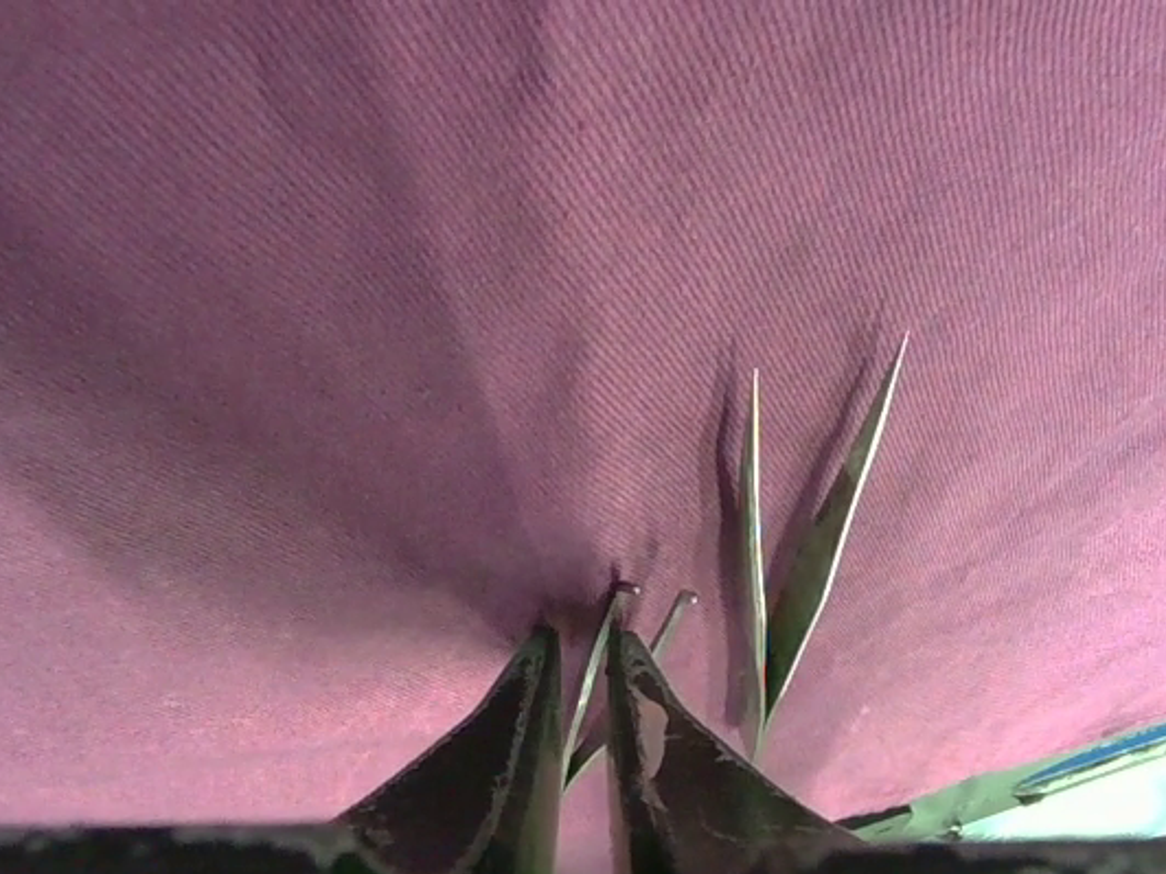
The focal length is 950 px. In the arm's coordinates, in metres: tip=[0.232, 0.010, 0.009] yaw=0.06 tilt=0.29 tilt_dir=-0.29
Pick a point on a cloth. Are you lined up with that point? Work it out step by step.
Cloth: at (220, 318)
Spot straight below the gripper: (580, 642)
Error right in the image ≈ -0.030 m
Error up in the image ≈ 0.079 m
Image right, in the arm's axes = (cos(yaw), sin(yaw)) = (cos(0.06), sin(0.06)) = (0.998, 0.060)
Image up, in the arm's axes = (-sin(yaw), cos(yaw)) = (-0.060, 0.998)
Move = error right × image right + error up × image up = -0.030 × (0.998, 0.060) + 0.079 × (-0.060, 0.998) = (-0.035, 0.077) m
Goal = tip + move = (0.232, 0.010) + (-0.035, 0.077) = (0.197, 0.087) m
Length of the move = √((-0.035)² + 0.077²) = 0.085 m
Lined up (within 0.02 m)? 0.085 ≥ 0.02, so no
